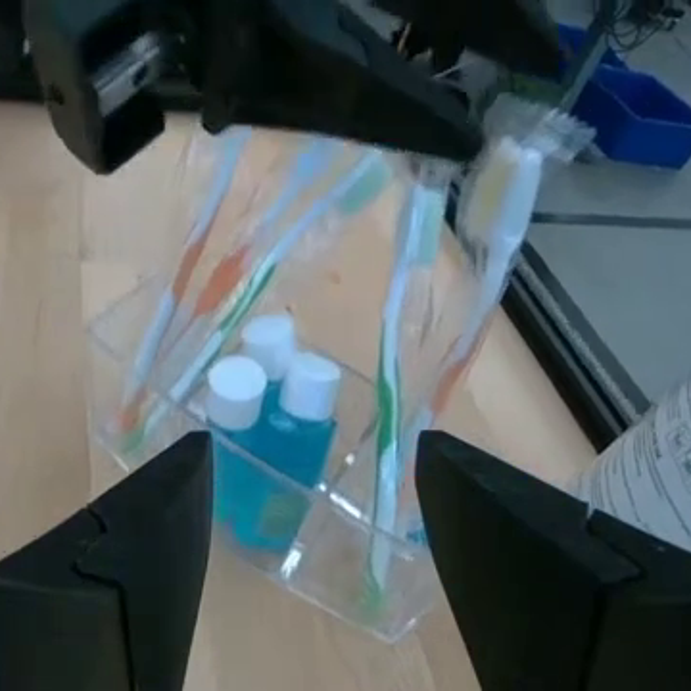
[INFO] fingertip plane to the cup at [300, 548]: 14 centimetres
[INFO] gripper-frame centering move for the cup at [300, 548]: 1 centimetre right, 13 centimetres down
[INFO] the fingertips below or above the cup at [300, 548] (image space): above
